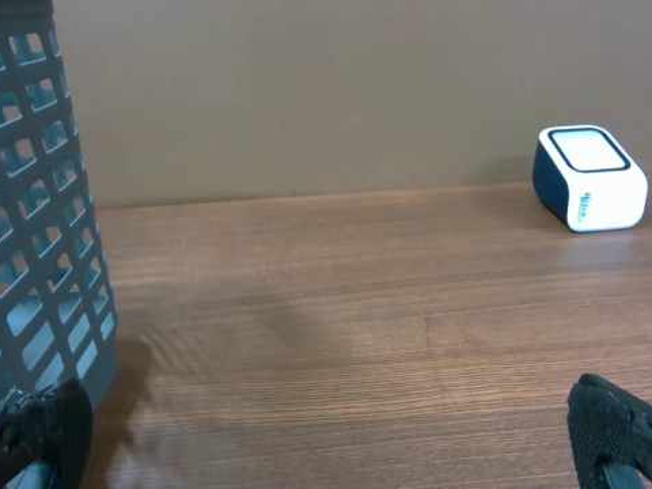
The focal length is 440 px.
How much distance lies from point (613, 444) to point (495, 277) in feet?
1.22

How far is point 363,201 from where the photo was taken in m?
0.60

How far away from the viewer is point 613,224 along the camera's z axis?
0.48 metres

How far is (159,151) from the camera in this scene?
606 mm

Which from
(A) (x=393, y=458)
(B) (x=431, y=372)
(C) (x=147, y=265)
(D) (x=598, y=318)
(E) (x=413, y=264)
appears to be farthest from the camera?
(C) (x=147, y=265)

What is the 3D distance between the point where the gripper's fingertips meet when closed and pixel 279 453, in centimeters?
21.3

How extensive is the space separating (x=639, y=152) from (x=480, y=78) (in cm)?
26.5

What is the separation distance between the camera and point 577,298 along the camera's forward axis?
389 millimetres

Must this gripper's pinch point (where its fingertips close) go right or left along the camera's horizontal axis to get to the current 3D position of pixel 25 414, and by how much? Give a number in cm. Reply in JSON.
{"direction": "left", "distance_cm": 5.3}

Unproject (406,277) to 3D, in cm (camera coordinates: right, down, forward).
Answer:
(8.1, 3.3, 43.7)

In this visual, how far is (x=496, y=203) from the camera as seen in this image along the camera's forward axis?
1.859 feet

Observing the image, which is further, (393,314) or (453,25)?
(453,25)

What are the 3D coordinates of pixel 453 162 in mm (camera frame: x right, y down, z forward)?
(178, -115, 612)

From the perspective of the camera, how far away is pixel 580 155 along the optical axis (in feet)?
1.62

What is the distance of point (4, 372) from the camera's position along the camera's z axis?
21.1 centimetres

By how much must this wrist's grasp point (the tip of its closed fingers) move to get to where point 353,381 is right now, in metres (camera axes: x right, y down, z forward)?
(0.019, 0.068, 0.233)

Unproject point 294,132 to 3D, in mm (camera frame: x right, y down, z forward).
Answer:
(-42, -150, 592)

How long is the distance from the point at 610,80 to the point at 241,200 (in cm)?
51.6

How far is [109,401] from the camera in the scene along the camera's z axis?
0.306ft

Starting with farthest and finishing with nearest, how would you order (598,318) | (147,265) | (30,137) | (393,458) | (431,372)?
(147,265), (598,318), (431,372), (393,458), (30,137)

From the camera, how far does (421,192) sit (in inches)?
24.15

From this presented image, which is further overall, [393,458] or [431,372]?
[431,372]

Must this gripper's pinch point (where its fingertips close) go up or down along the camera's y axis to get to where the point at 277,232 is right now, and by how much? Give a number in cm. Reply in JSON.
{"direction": "up", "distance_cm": 4.8}

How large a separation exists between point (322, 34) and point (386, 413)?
438 millimetres

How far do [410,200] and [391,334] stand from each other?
26.6cm

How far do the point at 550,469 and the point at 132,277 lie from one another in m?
0.42

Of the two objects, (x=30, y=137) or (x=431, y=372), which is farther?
(x=431, y=372)
